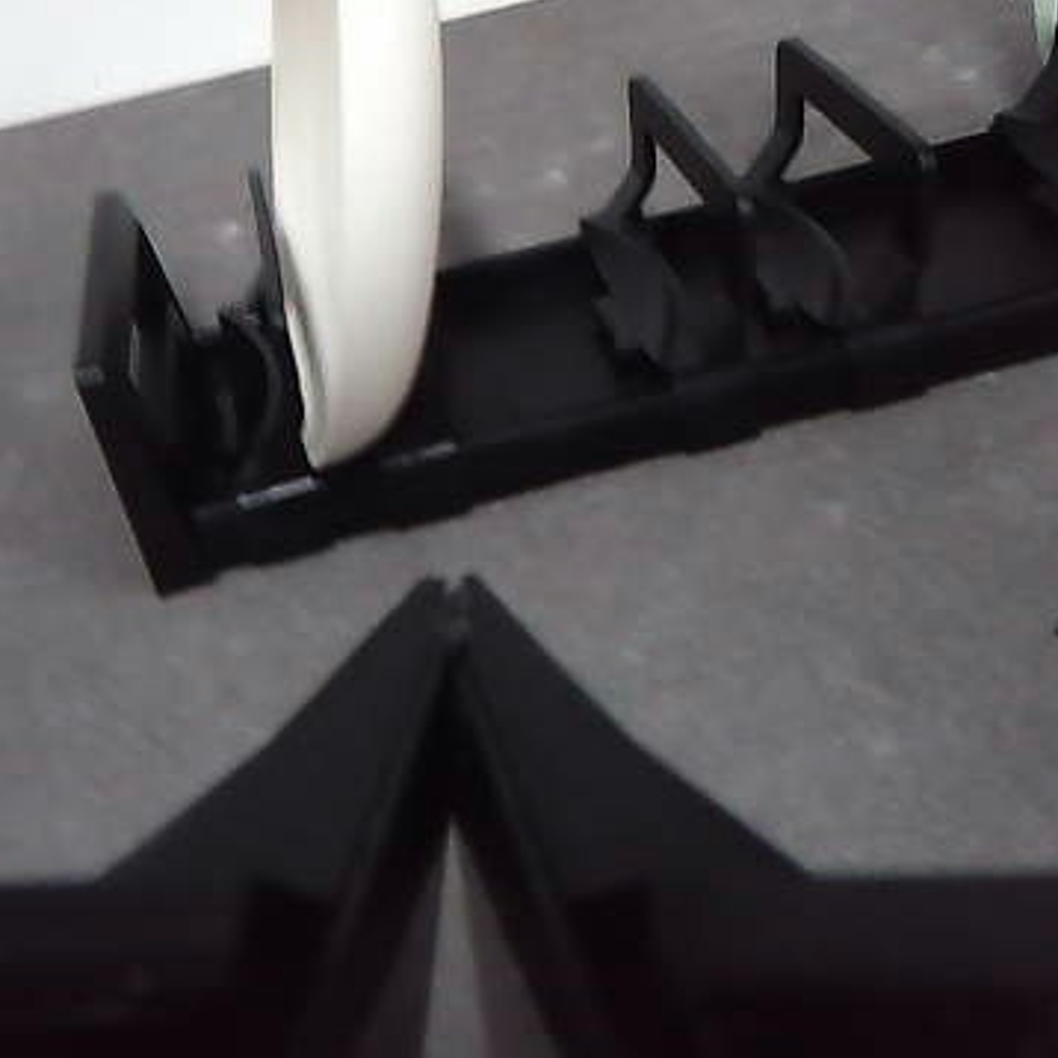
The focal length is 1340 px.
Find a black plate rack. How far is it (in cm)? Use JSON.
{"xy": [914, 267], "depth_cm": 38.4}
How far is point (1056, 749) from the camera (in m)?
0.29
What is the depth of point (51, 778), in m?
0.34
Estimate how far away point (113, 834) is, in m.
0.32
